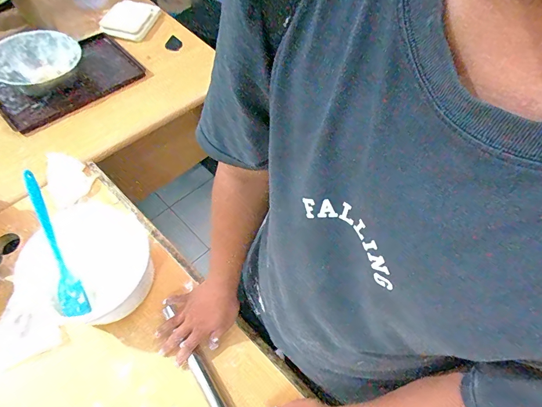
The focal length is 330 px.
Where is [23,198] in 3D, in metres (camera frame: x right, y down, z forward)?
(-0.553, -0.008, 0.783)

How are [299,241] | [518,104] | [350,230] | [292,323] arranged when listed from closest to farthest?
[518,104] → [350,230] → [299,241] → [292,323]

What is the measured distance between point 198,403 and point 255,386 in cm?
10.3

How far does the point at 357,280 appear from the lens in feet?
0.864

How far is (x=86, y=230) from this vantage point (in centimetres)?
75.6

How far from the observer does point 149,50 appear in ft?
3.564

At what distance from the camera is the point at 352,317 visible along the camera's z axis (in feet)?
0.977

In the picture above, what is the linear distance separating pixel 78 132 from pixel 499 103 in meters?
1.041

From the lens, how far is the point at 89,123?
37.93 inches

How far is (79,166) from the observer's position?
0.817 metres

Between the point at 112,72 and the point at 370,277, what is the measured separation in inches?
42.53

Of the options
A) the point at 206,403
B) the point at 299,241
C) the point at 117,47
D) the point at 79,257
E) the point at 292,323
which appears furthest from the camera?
the point at 117,47

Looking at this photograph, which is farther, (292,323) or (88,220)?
(88,220)

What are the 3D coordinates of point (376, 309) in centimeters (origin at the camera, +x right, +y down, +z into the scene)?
(8.7, 8.7, 26.4)

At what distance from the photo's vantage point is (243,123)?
33.3cm

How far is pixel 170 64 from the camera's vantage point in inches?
42.29

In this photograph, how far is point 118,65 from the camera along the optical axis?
1.063 m

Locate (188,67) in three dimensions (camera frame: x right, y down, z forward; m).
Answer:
(-0.264, -0.439, 1.117)

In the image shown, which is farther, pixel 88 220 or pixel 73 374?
pixel 88 220

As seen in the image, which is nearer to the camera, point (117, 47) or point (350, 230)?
point (350, 230)

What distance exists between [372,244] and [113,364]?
23.08 inches

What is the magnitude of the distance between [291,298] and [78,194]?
0.649m

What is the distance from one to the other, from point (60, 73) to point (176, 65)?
0.319 meters
